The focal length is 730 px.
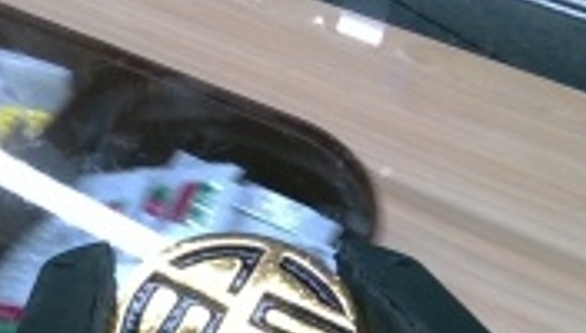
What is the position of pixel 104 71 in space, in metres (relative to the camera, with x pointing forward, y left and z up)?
(0.281, 0.074, 0.037)

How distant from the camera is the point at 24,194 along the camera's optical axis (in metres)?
0.249

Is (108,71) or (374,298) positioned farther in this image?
(108,71)

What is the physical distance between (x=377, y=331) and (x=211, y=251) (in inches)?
0.95

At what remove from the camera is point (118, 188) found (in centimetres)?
25.6

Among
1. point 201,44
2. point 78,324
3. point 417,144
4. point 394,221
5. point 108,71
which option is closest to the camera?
point 78,324

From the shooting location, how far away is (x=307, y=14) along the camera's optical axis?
41.0 centimetres

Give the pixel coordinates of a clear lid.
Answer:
[494, 164]

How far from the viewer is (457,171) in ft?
1.144

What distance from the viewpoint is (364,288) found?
0.092 m

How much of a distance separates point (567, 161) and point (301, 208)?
6.11 inches

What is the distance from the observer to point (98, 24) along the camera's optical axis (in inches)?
15.12

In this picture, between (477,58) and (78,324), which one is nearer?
(78,324)

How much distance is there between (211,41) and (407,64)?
101 mm

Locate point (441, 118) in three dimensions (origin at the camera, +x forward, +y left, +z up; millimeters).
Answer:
(370, -69, 22)

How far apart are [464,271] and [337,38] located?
0.150m

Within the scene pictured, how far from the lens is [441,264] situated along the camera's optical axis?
1.024 ft

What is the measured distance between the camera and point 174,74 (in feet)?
0.907
